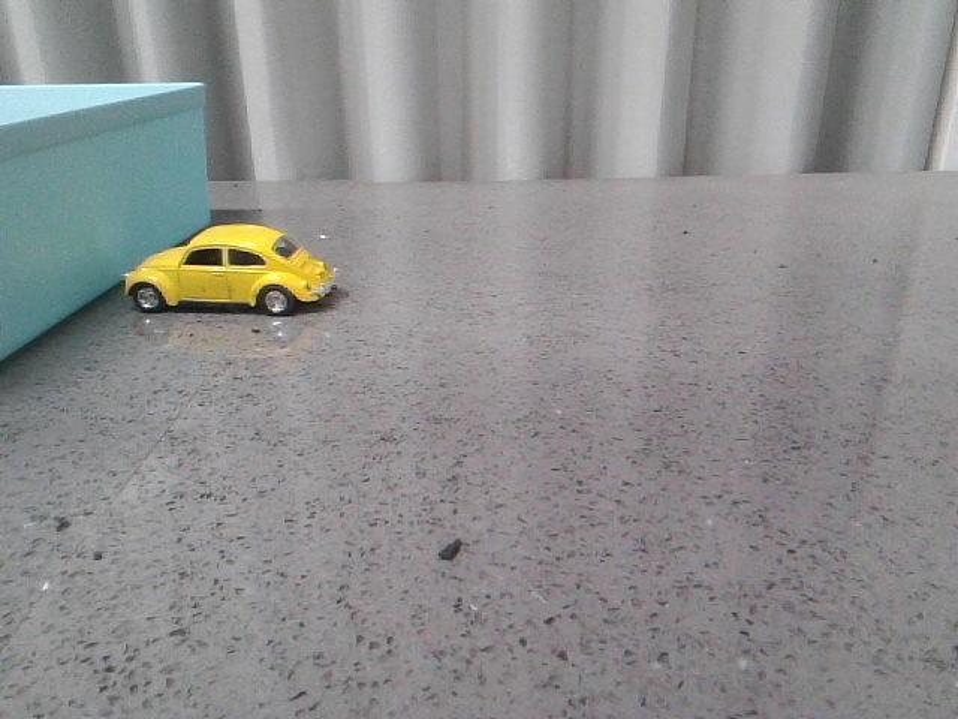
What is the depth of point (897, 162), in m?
0.708
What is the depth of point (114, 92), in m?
0.534
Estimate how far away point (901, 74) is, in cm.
68.7
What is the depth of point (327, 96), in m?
0.760
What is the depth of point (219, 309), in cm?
38.6
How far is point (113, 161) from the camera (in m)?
0.417
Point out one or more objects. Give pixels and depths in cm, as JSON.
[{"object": "yellow toy beetle car", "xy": [261, 265], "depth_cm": 37.9}, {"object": "grey pleated curtain", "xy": [294, 89], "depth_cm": 71.6}]
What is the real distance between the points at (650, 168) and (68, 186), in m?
0.514
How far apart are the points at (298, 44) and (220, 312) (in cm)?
43.0
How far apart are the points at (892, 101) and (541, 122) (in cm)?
33.3
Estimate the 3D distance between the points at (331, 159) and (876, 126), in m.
0.547
